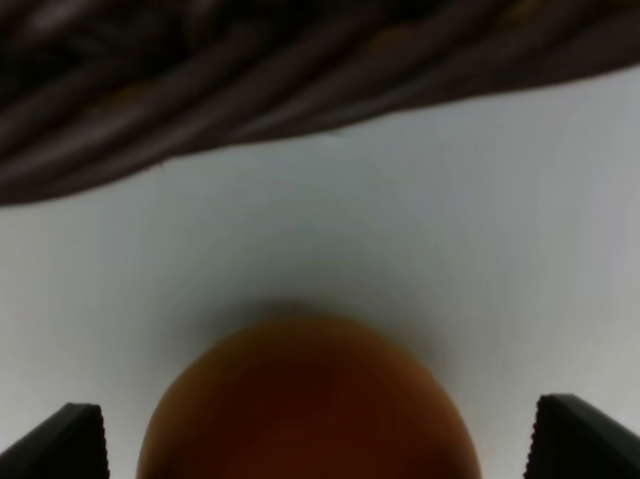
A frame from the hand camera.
As far as I can tell, the dark basket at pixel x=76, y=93 is 12 cm from the camera.
The lateral move that lines the hand up with the dark basket is 4 cm to the left.
